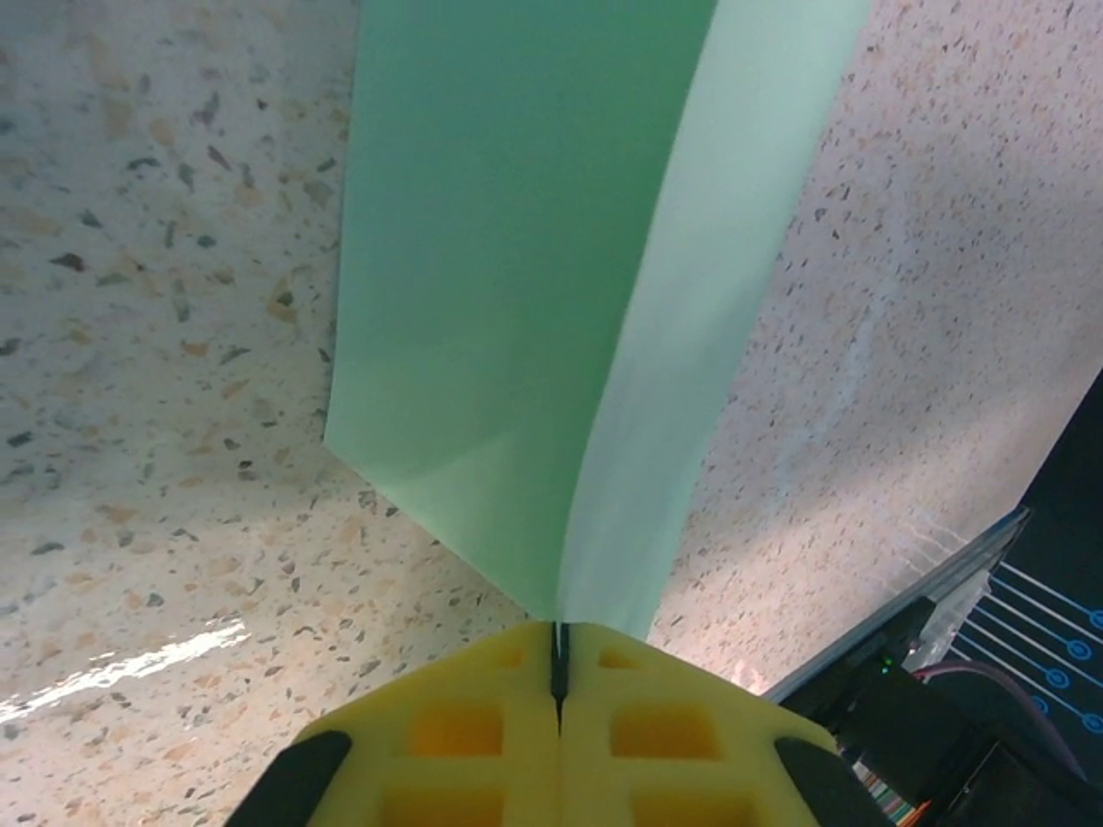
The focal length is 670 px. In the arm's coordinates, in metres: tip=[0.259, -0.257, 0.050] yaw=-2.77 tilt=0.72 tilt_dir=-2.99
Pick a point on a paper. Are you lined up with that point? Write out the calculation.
Paper: pixel (557, 262)
Spot straight below the gripper: (414, 505)
Gap right in the image ≈ 0.005 m
Gap up in the image ≈ 0.055 m
Image right, in the arm's axes = (cos(yaw), sin(yaw)) = (cos(-2.77), sin(-2.77)) = (-0.932, -0.363)
Image up, in the arm's axes = (-sin(yaw), cos(yaw)) = (0.363, -0.932)
Move = gap right × image right + gap up × image up = 0.005 × (-0.932, -0.363) + 0.055 × (0.363, -0.932) = (0.015, -0.053) m
Target = tip + move = (0.259, -0.257) + (0.015, -0.053) = (0.274, -0.310) m
Distance to move = √(0.015² + (-0.053)²) = 0.055 m
Lined up (within 0.02 m)? 0.055 ≥ 0.02, so no
